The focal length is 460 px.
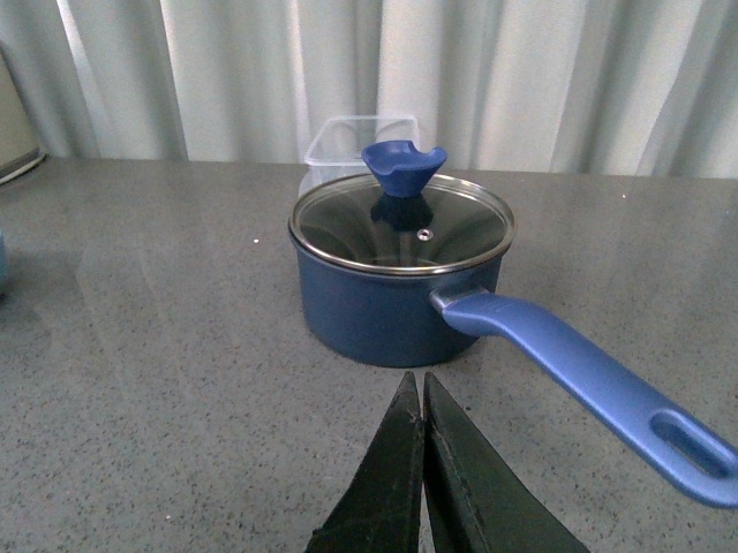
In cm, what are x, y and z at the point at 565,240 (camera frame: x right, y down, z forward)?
(22.4, -4.8, 52.2)

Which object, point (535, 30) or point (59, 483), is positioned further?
point (535, 30)

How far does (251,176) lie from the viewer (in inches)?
27.21

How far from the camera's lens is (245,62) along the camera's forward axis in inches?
27.14

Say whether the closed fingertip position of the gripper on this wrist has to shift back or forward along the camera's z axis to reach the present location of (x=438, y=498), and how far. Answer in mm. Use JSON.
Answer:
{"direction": "back", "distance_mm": 22}

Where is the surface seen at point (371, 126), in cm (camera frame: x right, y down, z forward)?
(0.4, -23.8, 70.0)

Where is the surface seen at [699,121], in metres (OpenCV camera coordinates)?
(0.495, -0.241, 0.682)

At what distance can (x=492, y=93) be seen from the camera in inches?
25.89

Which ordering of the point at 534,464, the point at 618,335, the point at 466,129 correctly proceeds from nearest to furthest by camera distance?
the point at 534,464 < the point at 618,335 < the point at 466,129

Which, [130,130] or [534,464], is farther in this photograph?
[130,130]

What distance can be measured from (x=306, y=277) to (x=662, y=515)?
0.859 feet

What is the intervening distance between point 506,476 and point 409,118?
0.66 m

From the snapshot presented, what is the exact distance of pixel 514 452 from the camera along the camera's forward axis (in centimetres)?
28.2

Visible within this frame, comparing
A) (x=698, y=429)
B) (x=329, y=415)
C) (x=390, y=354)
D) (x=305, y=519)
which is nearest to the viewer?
(x=698, y=429)

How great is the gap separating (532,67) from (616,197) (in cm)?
21.4

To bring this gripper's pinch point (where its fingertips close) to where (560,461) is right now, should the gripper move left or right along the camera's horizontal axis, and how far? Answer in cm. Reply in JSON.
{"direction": "right", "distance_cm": 10.8}

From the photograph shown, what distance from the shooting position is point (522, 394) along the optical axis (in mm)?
323

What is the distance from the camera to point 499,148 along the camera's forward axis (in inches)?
27.44

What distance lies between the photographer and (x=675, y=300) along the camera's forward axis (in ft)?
1.39

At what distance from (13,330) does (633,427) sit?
450mm

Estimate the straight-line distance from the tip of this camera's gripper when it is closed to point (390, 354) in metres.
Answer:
0.23

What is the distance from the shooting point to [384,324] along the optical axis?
1.034 feet

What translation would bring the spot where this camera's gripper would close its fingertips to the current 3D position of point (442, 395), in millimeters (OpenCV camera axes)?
(6, 0, -11)

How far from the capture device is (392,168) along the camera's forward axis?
0.32 m

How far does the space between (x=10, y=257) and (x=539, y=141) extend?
2.263 feet

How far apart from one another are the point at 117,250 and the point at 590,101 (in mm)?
656

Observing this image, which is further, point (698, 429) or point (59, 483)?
point (59, 483)
